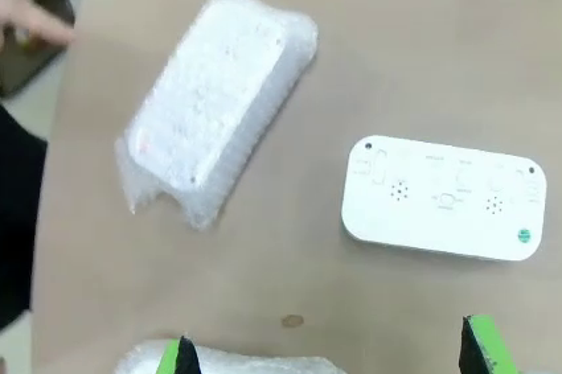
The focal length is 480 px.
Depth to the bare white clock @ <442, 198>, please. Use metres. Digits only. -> 0.30
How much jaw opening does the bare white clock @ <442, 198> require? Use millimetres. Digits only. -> 69
